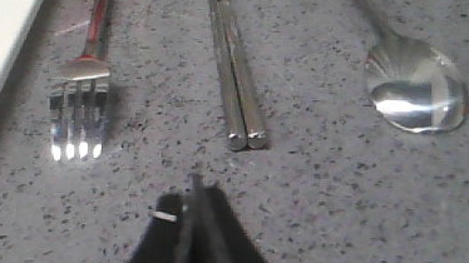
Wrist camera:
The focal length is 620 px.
Would the gripper have to move left or right to meet the silver four-tined fork @ (84, 79)?
Answer: left
distance gripper fingertips→the oval-bowled metal spoon @ (403, 63) in centimeters? Just the number.
Answer: 17.1
Going 30cm along the direction the fingers point: short of the silver four-tined fork @ (84, 79) still? Write 1 for yes and 0 for no.
Answer: 0
